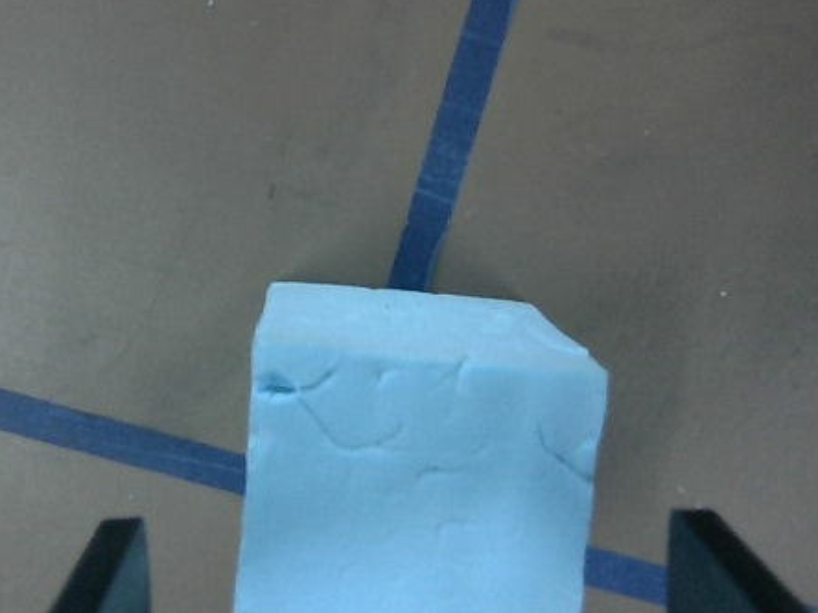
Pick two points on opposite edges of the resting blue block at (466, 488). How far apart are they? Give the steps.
Real size ≈ 5.7 cm
Edge pixels: (247, 473), (591, 498)
Apparent size = √((591 - 247)² + (498 - 473)²) = 345 px
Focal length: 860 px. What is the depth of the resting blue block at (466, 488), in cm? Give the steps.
Depth = focal length · real size / apparent size = 860 · 5.7 / 345 = 14.2 cm
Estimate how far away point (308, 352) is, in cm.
14.1
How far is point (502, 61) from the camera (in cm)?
19.2
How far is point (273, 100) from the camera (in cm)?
19.3
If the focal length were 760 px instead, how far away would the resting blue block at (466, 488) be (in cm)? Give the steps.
Depth = focal length · real size / apparent size = 760 · 5.7 / 345 = 12.6 cm
